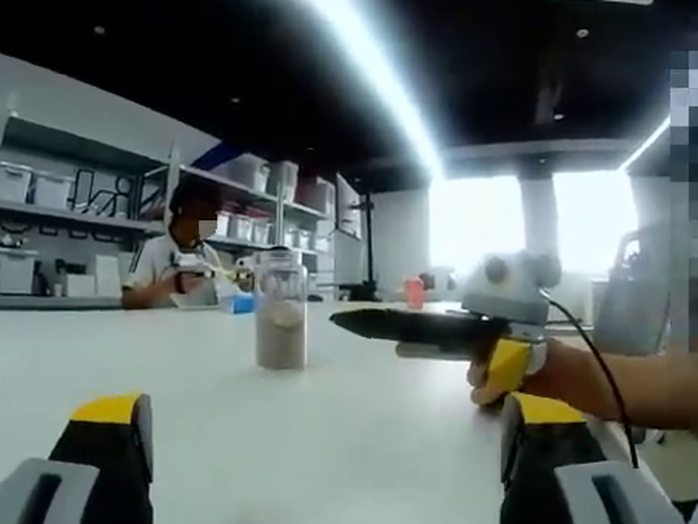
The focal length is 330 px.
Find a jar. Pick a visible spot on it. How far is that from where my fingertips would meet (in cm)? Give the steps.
Where the fingertips would meet: at (331, 374), depth ≈ 12.4 cm
Jar: at (279, 273), depth ≈ 43.1 cm
Forward = object depth - fingertip depth = 43.1 - 12.4 = 30.7 cm
Right of the fingertips ≈ -7.6 cm
Down from the fingertips ≈ -1.9 cm
Total distance = sqrt(forward^2 + right^2 + down^2) = sqrt(30.7^2 + (-7.6)^2 + (-1.9)^2) = 31.7 cm
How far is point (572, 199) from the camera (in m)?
4.383
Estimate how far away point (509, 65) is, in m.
2.510
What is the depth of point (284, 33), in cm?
221.1
